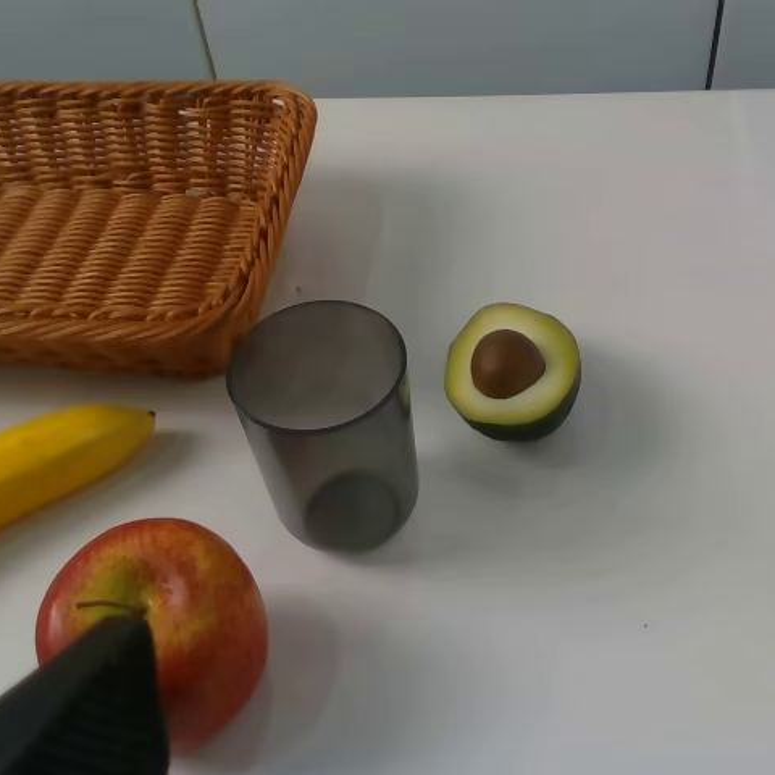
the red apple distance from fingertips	249 millimetres
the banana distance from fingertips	368 millimetres
